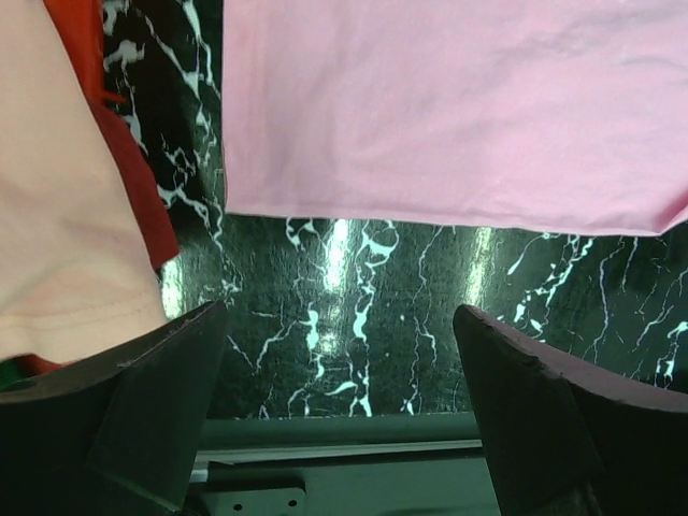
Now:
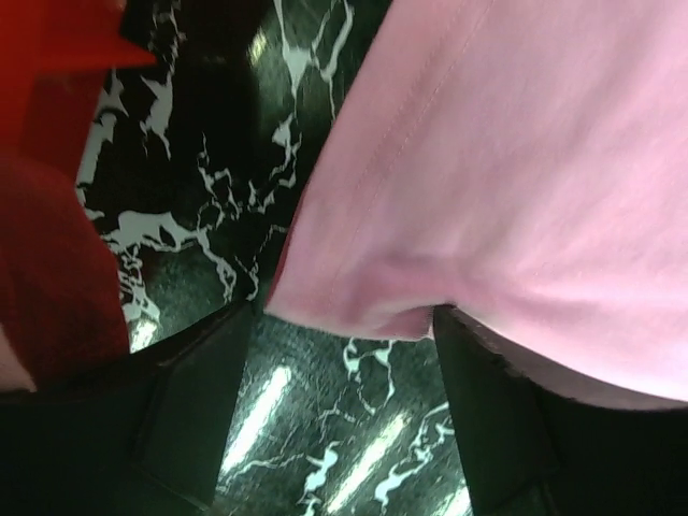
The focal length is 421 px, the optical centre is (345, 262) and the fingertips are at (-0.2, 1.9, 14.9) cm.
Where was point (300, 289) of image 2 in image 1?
[241, 193]
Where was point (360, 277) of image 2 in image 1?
[271, 177]
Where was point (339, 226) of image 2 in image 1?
[247, 152]
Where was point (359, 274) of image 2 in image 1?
[270, 175]
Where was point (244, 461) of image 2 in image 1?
[262, 342]
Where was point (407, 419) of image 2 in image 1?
[346, 266]
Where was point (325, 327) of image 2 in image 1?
[266, 213]
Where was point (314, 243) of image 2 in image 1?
[239, 167]
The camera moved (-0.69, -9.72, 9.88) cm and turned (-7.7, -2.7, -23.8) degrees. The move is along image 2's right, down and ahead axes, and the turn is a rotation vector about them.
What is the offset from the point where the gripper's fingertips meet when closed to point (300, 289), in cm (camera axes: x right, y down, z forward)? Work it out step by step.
In image 1: (241, 193)
Lens distortion: small
Without the rotation = (241, 193) rotated by (7.7, 2.7, 23.8) degrees = (307, 102)
Shift in y = 102 - 289 = -187 px
Pixels from centre = 102 - 262 = -160 px
Depth = (focal length · move down - pixels from centre · move ahead) / shift = (421 · (-9.72) - (-160) · 9.88) / (-187) = (-4092.12 - (-1580.8)) / (-187) = -2511.32 / (-187) = 13.4 cm
Right of the camera = (x - centre x) · depth / focal length = (300 - 345) · 13.4 / 421 = -1.4 cm
Down from the camera = (y - centre y) · depth / focal length = (289 - 262) · 13.4 / 421 = 0.9 cm
Offset = (right, down, depth) - fingertips = (-1.4, 0.9, 13.4) - (-0.2, 1.9, 14.9) = (-1.2, -1.0, -1.5) cm
Between the fingers? no
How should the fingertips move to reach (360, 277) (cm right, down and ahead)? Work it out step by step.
In image 1: (271, 177)
Lens distortion: small
Without the rotation = (271, 177) rotated by (7.7, 2.7, 23.8) degrees = (342, 99)
Shift in y = 99 - 277 = -178 px
Pixels from centre = 99 - 262 = -163 px
Depth = (focal length · move down - pixels from centre · move ahead) / shift = (421 · (-9.72) - (-163) · 9.88) / (-178) = (-4092.12 - (-1610.44)) / (-178) = -2481.68 / (-178) = 13.9 cm
Right of the camera = (x - centre x) · depth / focal length = (360 - 345) · 13.9 / 421 = 0.5 cm
Down from the camera = (y - centre y) · depth / focal length = (277 - 262) · 13.9 / 421 = 0.5 cm
Offset = (right, down, depth) - fingertips = (0.5, 0.5, 13.9) - (-0.2, 1.9, 14.9) = (0.7, -1.4, -1.0) cm
Between the fingers? maybe
